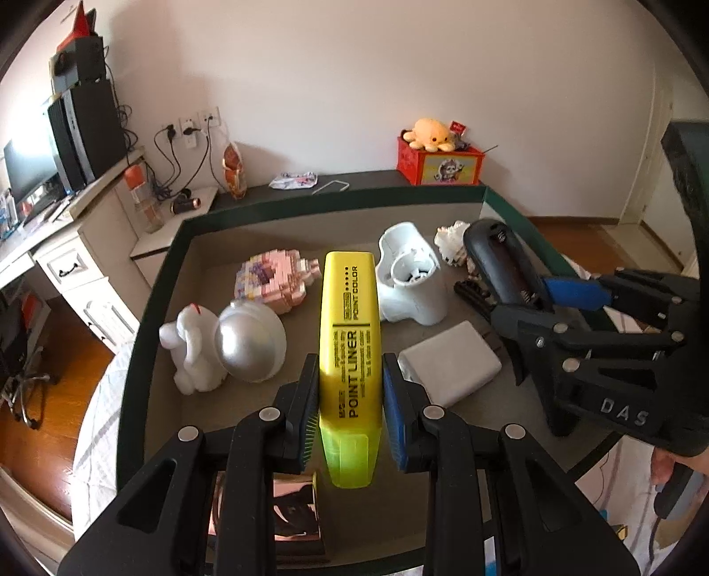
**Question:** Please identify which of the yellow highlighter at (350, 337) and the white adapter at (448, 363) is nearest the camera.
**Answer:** The yellow highlighter

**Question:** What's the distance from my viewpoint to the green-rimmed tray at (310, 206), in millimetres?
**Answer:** 210 mm

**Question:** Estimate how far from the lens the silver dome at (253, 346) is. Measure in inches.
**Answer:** 5.3 in

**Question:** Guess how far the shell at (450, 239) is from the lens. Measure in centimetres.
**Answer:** 21.0 cm

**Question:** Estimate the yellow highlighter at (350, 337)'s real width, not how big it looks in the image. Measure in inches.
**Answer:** 1.0 in

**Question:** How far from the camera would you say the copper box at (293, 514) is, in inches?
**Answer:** 2.9 in

